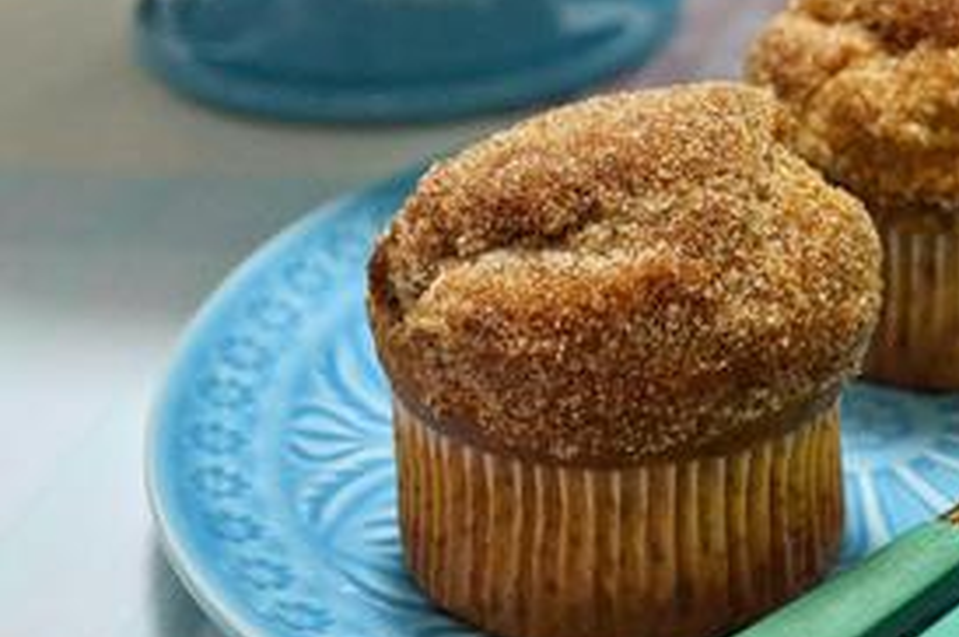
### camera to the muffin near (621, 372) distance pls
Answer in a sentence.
The camera depth at the muffin near (621, 372) is 53.9 centimeters.

